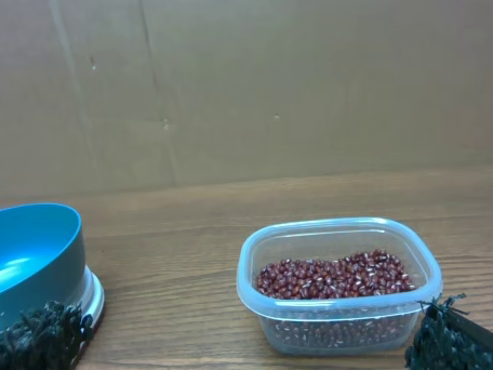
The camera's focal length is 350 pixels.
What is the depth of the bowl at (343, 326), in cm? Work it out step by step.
Physical size ≈ 14.7 cm
Edges: (238, 290), (441, 283)
Size in pixels = √((441 − 238)² + (290 − 283)²) = 203 px
Depth = focal length × physical size ÷ size in pixels = 350 × 14.7 ÷ 203 = 25.3 cm
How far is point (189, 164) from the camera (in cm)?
63.0
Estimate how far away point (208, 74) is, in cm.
56.1
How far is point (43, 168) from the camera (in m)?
0.645
